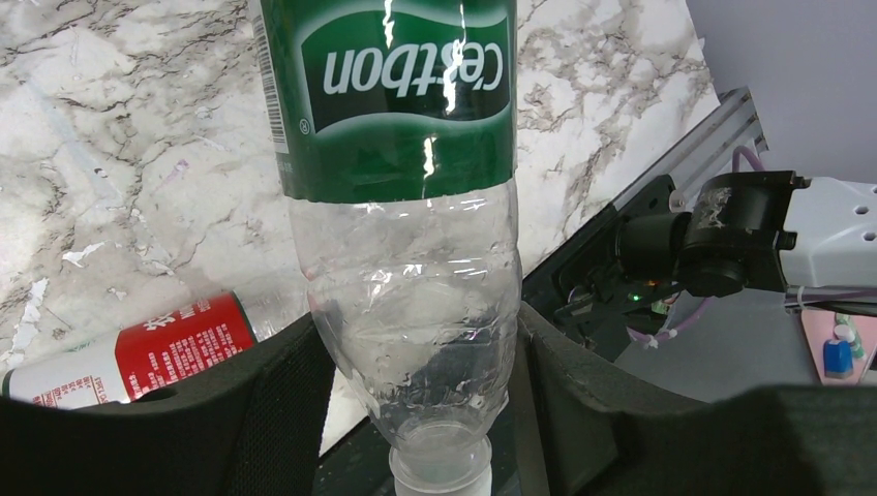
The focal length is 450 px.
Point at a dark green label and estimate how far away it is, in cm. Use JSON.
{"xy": [388, 71], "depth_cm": 8.1}
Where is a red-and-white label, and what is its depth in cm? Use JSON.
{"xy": [138, 359], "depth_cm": 19.1}
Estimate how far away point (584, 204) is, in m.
0.42
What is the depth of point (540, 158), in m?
0.39
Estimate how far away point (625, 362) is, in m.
0.44
